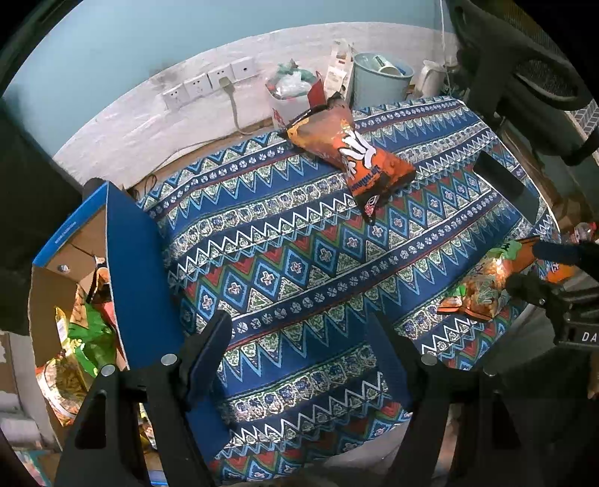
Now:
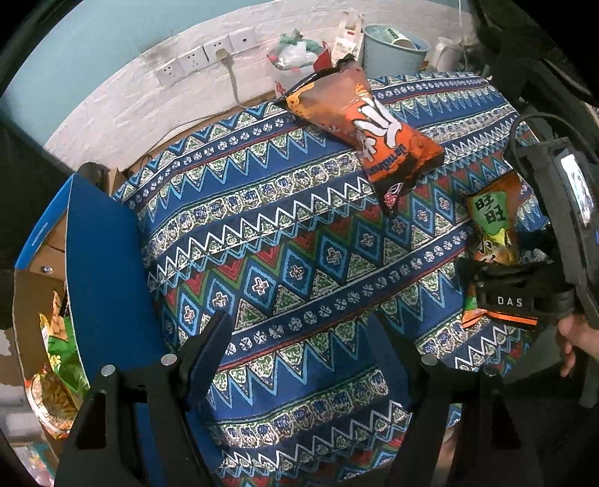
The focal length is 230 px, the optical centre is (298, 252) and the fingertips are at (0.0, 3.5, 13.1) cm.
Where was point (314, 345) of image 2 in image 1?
[311, 325]
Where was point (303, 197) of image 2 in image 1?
[301, 210]
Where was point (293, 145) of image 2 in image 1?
[291, 168]
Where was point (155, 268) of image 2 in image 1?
[175, 266]
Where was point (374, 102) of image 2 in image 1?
[355, 133]
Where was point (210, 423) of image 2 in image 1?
[220, 402]
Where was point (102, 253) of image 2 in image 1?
[132, 249]
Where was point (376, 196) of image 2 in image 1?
[359, 208]
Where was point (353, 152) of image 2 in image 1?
[340, 174]
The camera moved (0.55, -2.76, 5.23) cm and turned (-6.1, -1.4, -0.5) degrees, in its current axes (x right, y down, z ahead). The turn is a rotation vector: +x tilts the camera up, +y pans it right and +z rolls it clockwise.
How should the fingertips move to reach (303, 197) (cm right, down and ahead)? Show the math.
Match in image 1: (301, 210)
Lens distortion: small
Without the rotation = (301, 210) rotated by (6.1, 1.4, 0.5) degrees = (307, 184)
Parallax in y = 184 − 197 = -13 px
Pixels from centre = 184 − 252 = -68 px
Depth = (focal length × move down − pixels from centre × move ahead) ÷ parallax = (230 × (-2.76) − (-68) × 5.23) ÷ (-13) = (-634.8 − (-355.64)) ÷ (-13) = -279.16 ÷ (-13) = 21.5 cm
Right of the camera = (x − centre x) × depth ÷ focal length = (303 − 298) × 21.5 ÷ 230 = 0.5 cm
Down from the camera = (y − centre y) × depth ÷ focal length = (197 − 252) × 21.5 ÷ 230 = -5.1 cm
Offset = (right, down, depth) − fingertips = (0.5, -5.1, 21.5) − (0.0, 3.5, 13.1) = (0.5, -8.6, 8.4) cm
Between the fingers? no
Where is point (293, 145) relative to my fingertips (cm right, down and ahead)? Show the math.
Match in image 1: (291, 168)
Lens distortion: small
Without the rotation = (291, 168) rotated by (6.1, 1.4, 0.5) degrees = (297, 139)
Parallax in y = 139 − 145 = -6 px, too small to triangulate
Depth by eye ≈ 23.6 cm
Right of the camera ≈ -0.5 cm
Down from the camera ≈ -11.8 cm
Offset = (right, down, depth) − fingertips = (-0.5, -11.8, 23.6) − (0.0, 3.5, 13.1) = (-0.5, -15.3, 10.5) cm
Between the fingers? no
